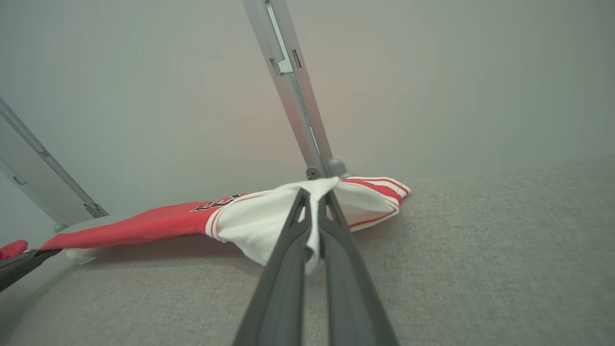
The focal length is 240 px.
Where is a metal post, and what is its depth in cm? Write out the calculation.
Position in the image: (293, 95)
Edge pixels: (278, 92), (310, 80)
Span in pixels = √((310 - 278)² + (92 - 80)²) = 34 px
Physical span ≈ 7.3 cm
Depth = focal length · physical span / span in pixels = 240 · 7.3 / 34 = 51.5 cm
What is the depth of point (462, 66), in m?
0.410
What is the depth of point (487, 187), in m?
0.231
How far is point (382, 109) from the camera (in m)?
0.485
